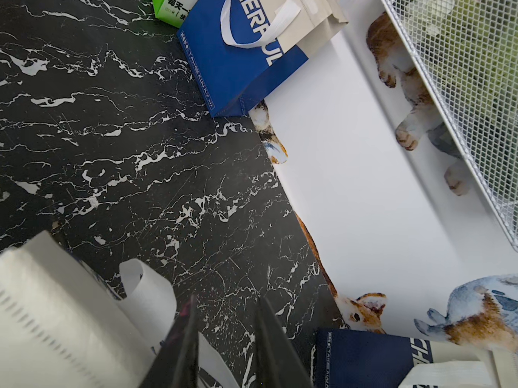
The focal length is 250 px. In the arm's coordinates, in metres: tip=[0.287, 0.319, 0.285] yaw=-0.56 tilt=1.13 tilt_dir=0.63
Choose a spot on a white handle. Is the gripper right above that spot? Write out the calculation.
White handle: pixel (287, 13)
Going straight down, the gripper lands at: (229, 310)
Offset right in the picture ≈ 0.138 m
Offset up in the picture ≈ 0.379 m
Picture right, in the arm's axes = (cos(yaw), sin(yaw)) = (cos(-0.56), sin(-0.56)) = (0.847, -0.531)
Picture up, in the arm's axes = (-sin(yaw), cos(yaw)) = (0.531, 0.847)
Move = offset right × picture right + offset up × picture up = 0.138 × (0.847, -0.531) + 0.379 × (0.531, 0.847) = (0.318, 0.248) m
New position = tip + move = (0.287, 0.319) + (0.318, 0.248) = (0.605, 0.567) m
Distance to move = √(0.318² + 0.248²) = 0.403 m
Lined up (within 0.02 m)? 0.403 ≥ 0.02, so no
